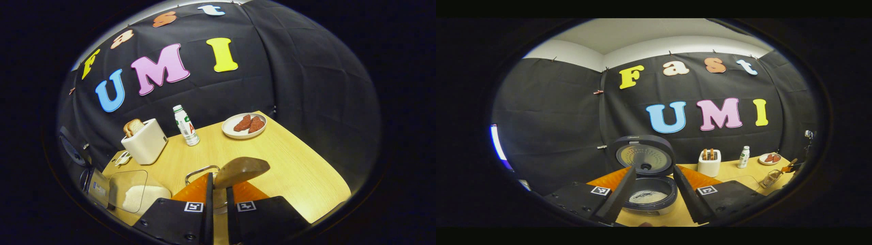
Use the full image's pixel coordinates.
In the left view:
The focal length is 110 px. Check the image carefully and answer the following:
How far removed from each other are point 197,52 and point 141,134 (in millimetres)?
601

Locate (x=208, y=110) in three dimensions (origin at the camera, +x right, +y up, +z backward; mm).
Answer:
(-68, 113, -694)

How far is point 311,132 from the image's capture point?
1.799ft

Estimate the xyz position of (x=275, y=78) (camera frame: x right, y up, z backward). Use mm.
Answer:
(416, 392, -648)

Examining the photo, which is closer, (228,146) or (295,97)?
(228,146)

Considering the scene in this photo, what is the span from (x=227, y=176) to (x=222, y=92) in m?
0.65

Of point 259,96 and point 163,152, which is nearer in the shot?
point 163,152

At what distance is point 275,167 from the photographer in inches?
9.50

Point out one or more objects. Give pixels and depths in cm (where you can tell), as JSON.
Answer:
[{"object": "wooden spoon", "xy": [241, 172], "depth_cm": 7.3}, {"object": "wire holder", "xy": [201, 170]}, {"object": "table", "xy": [299, 163], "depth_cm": 21.5}]

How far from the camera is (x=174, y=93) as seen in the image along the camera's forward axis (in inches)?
23.78

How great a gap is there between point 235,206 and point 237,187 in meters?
0.03

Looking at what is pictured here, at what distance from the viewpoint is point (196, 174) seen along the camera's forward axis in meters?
0.30

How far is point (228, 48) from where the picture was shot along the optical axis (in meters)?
0.54

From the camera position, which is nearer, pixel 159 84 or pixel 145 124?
pixel 145 124

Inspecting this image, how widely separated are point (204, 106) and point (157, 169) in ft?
1.61

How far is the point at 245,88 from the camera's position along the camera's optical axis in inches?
26.77

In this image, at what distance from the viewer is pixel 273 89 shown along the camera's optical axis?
2.366 feet

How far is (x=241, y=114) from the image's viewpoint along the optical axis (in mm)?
554
